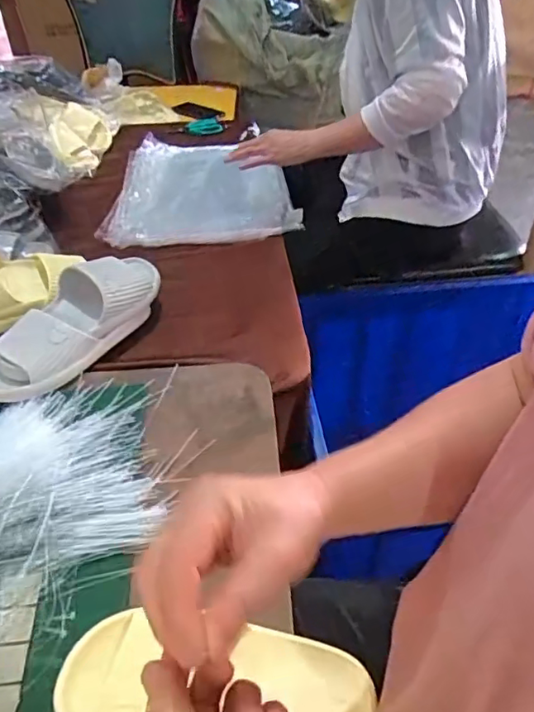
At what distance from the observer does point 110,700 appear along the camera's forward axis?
423 millimetres

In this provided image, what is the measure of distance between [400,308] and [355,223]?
207 millimetres

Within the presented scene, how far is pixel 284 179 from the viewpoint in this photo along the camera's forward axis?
1.034 metres

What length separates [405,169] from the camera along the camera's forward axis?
98.0 cm

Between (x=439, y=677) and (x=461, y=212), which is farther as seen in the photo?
(x=461, y=212)

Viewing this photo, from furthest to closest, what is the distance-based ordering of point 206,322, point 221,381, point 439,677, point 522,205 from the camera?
point 522,205, point 206,322, point 221,381, point 439,677

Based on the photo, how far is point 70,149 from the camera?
118.3 centimetres

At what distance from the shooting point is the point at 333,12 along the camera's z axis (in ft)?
5.868

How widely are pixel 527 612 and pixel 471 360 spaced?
96.4cm

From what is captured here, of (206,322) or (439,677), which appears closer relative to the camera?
(439,677)

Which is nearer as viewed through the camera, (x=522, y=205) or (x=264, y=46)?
(x=264, y=46)

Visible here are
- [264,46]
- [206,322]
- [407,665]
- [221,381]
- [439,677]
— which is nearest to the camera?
[439,677]

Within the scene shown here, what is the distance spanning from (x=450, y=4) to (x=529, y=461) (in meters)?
0.852

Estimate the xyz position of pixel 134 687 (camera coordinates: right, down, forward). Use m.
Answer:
(-0.102, 0.254, 0.426)

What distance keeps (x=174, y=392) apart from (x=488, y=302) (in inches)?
28.71

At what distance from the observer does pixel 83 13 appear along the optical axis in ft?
6.346

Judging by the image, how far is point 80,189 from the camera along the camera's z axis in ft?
3.610

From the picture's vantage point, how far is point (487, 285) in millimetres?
1090

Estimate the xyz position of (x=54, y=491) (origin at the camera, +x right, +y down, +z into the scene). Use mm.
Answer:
(-221, 140, 564)

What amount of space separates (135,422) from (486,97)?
2.755 feet

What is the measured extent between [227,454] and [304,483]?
30.2 cm

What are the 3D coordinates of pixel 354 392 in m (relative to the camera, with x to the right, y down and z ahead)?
(0.180, 0.074, 1.122)

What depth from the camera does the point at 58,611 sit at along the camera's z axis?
19.36 inches
